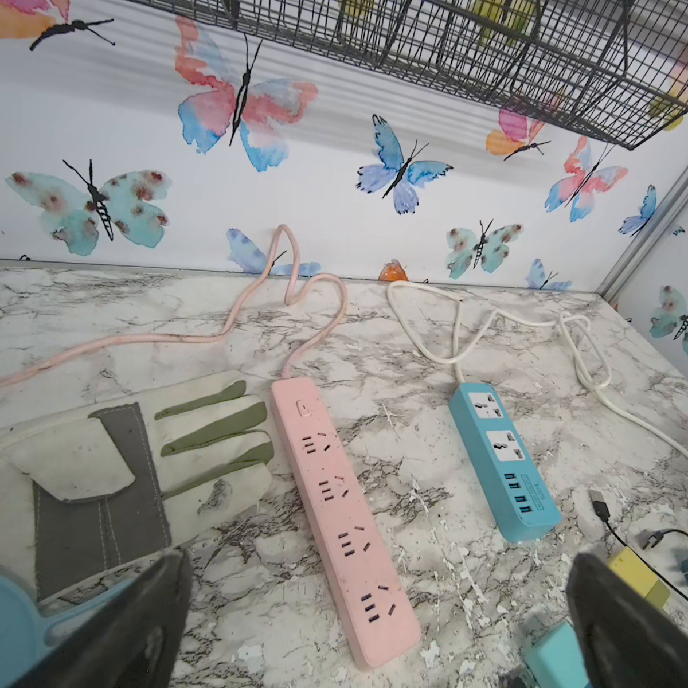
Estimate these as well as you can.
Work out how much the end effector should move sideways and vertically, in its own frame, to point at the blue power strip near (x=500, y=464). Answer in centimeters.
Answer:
Right by 12.6 cm / down by 17.5 cm.
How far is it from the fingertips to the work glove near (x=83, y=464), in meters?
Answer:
About 0.288 m.
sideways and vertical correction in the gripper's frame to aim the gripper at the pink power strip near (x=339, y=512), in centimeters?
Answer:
Left by 2.4 cm / down by 15.1 cm.
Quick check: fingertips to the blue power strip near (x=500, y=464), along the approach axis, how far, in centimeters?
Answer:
About 22.7 cm.
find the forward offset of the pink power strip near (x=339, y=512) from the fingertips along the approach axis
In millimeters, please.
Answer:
About 151 mm.
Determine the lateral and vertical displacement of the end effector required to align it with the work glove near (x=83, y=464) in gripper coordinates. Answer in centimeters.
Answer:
Left by 21.3 cm / down by 11.2 cm.
